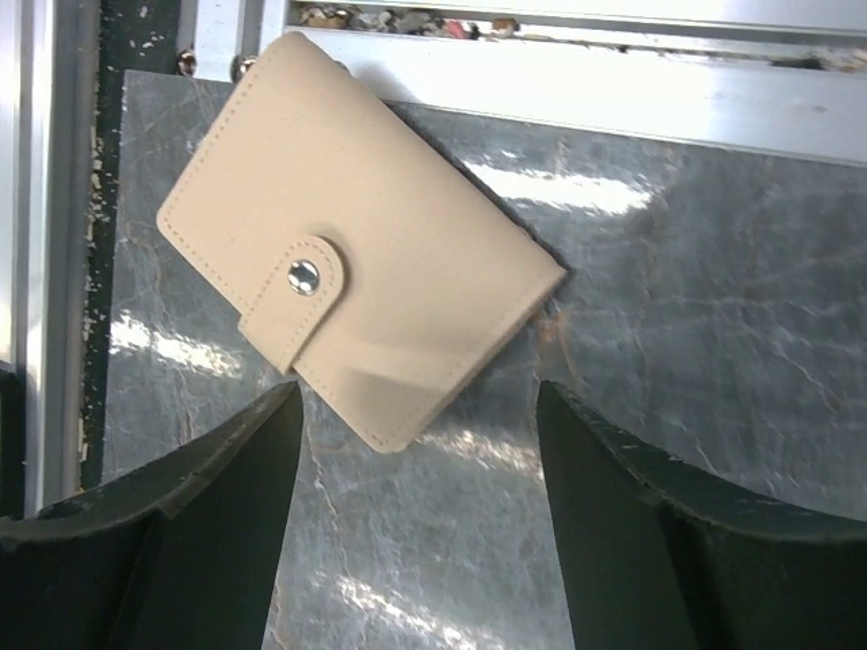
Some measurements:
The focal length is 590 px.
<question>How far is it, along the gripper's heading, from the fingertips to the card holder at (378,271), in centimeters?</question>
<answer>3.3 cm.</answer>
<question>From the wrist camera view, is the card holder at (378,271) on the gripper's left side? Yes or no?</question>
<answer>Yes.</answer>
